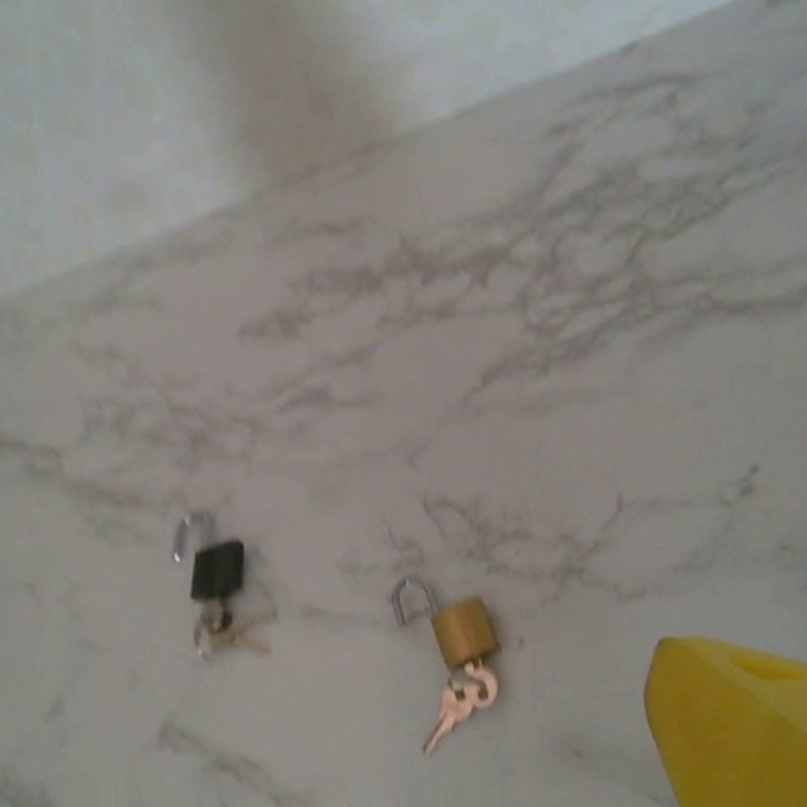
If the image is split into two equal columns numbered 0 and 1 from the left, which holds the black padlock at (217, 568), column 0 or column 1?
column 0
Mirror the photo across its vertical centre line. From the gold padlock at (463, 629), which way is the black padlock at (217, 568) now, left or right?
right
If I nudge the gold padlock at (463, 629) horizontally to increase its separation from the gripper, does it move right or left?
right
